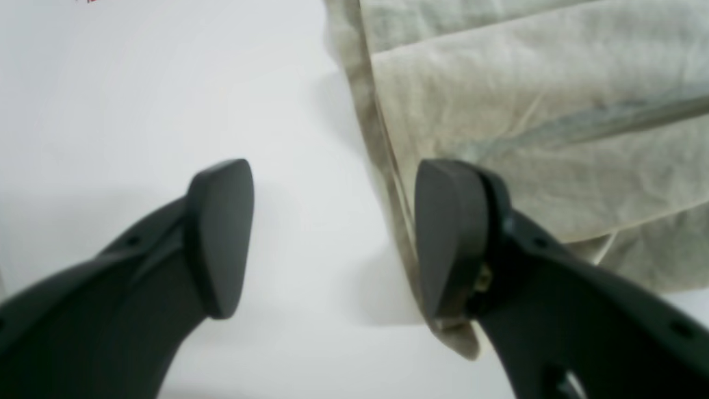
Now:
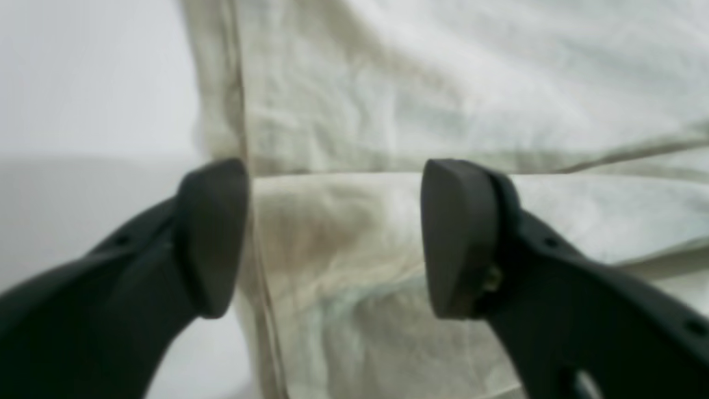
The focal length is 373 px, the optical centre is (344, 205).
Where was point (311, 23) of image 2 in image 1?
out of view
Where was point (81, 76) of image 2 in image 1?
[243, 14]
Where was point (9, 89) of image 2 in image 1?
[201, 36]
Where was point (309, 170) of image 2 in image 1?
[420, 46]
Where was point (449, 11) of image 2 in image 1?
out of view
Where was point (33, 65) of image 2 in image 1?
[213, 14]
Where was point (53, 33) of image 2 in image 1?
out of view
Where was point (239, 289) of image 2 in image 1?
[372, 162]
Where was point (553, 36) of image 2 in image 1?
out of view
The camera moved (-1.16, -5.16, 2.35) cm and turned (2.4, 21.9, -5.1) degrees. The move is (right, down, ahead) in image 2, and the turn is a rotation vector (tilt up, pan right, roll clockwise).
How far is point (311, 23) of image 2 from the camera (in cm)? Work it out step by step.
In image 1: out of view, so can't triangulate
Depth ≈ 15.2 cm
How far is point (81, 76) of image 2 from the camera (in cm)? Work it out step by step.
In image 1: (243, 14)
Lens distortion: small
With the camera's turn undone = (243, 14) rotated by (-2.4, -21.9, 5.1) degrees = (90, -18)
Parallax in y = -18 - 76 = -94 px
Pixels from centre = -18 - 205 = -223 px
Depth = (focal length · move down - pixels from centre · move ahead) / parallax = (373 · (-5.16) - (-223) · 2.35) / (-94) = (-1924.68 - (-524.05)) / (-94) = -1400.63 / (-94) = 14.9 cm
